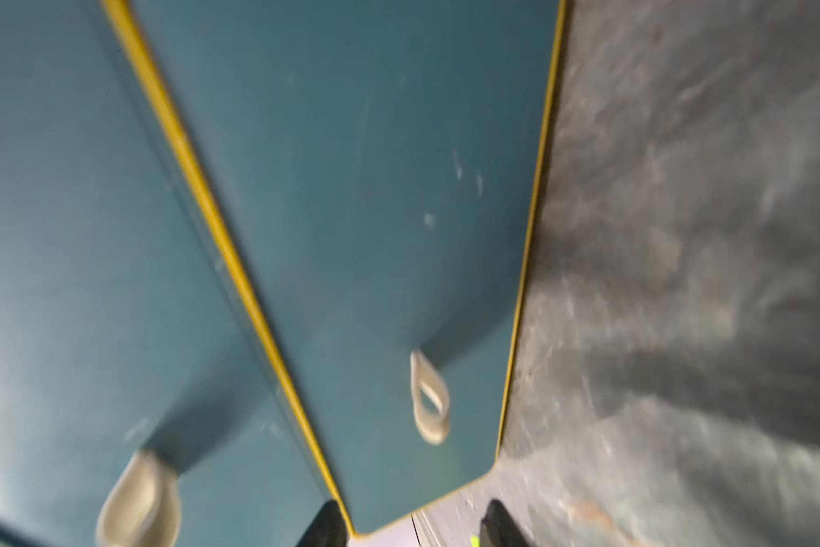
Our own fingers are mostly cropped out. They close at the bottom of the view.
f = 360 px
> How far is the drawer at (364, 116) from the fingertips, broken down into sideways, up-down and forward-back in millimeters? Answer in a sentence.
Shift 9 mm left, 89 mm up and 11 mm forward.
